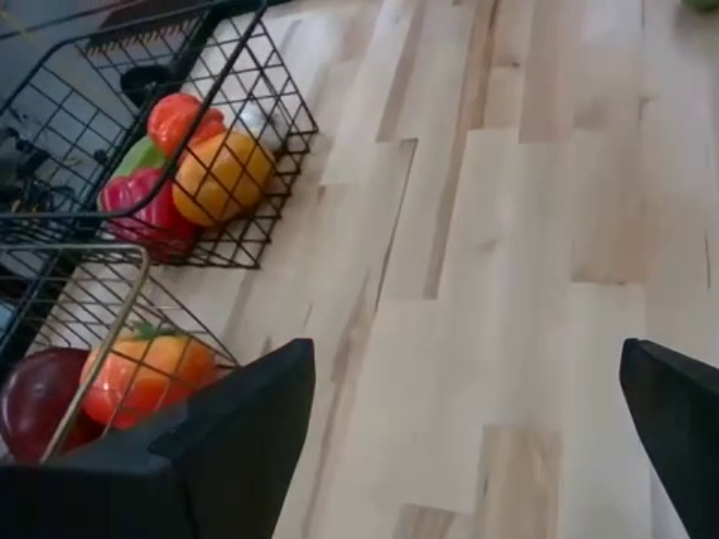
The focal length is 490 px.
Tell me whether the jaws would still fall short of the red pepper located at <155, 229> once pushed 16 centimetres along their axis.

Yes

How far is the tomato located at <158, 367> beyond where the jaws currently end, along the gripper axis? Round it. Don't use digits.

Seventeen centimetres

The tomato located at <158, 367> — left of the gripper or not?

Yes

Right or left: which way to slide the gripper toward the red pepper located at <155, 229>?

Left

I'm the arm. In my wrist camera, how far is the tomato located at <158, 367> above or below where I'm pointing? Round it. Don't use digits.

Ten centimetres down

